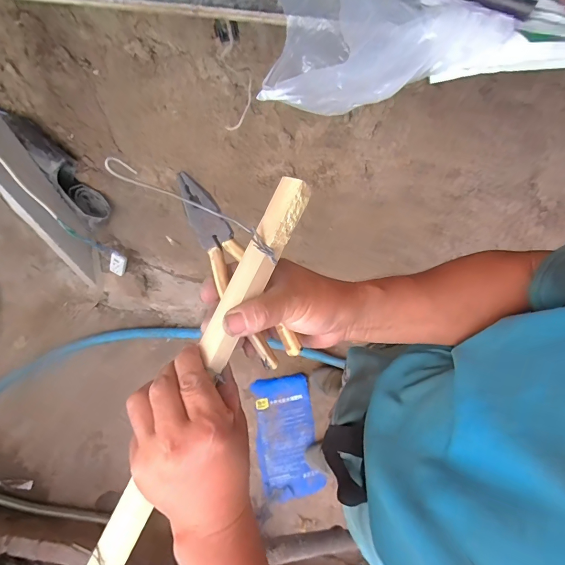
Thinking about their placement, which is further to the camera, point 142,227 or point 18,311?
point 18,311

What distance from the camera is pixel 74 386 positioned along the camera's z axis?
139.4 cm

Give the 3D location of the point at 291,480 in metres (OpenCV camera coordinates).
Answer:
(0.032, 0.716, 1.255)

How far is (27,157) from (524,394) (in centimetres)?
124.0

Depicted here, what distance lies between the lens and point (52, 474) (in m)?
1.320

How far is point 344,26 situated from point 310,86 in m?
0.085

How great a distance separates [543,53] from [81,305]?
163.5 centimetres

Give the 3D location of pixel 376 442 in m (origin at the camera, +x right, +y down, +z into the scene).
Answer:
(0.095, 0.162, 0.351)

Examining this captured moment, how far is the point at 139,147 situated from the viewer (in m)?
0.993

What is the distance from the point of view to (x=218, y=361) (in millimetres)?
285

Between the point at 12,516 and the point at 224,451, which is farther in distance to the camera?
the point at 12,516

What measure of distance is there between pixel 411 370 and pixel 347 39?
1.327 ft

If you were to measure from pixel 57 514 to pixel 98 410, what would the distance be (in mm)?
354

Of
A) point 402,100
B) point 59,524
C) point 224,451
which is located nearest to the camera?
point 224,451

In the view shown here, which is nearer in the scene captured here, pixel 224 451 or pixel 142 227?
pixel 224 451

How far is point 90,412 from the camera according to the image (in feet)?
4.471

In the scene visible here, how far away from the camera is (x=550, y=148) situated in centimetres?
84.0

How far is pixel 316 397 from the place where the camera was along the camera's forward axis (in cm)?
135.5

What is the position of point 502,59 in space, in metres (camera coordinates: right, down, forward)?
(0.260, -0.263, 0.410)

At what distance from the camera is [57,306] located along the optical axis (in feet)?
4.915

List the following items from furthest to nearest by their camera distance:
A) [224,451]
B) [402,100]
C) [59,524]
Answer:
1. [59,524]
2. [402,100]
3. [224,451]

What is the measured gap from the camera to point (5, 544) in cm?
113.2

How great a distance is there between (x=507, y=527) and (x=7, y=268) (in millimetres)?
1924
